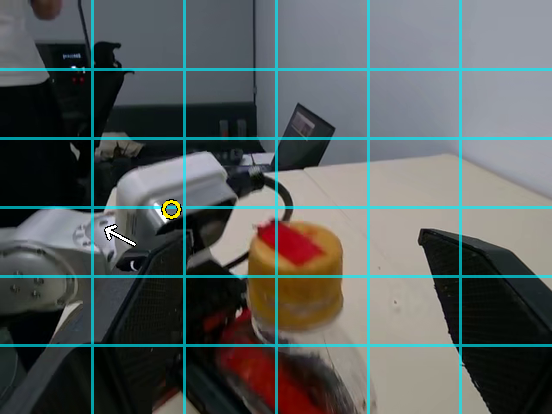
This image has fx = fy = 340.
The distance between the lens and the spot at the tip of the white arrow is 23 cm.
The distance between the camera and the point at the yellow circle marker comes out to 13 cm.
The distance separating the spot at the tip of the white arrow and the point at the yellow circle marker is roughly 12 cm.
